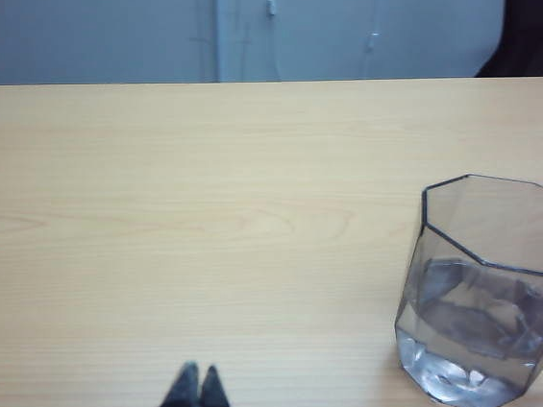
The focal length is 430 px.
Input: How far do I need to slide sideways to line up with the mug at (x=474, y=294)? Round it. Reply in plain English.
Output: The lateral move that lines the hand up with the mug at (x=474, y=294) is 4 in right.
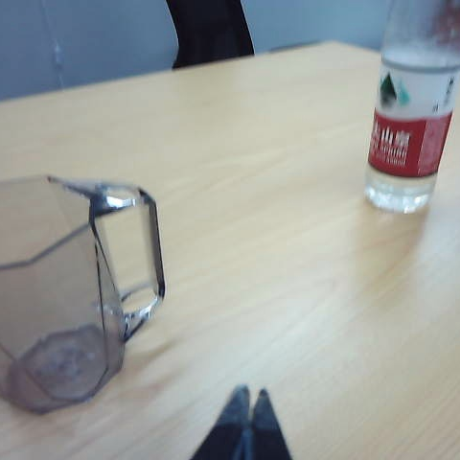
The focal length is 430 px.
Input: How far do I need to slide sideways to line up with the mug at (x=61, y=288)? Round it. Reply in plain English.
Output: The lateral move that lines the hand up with the mug at (x=61, y=288) is 4 in left.
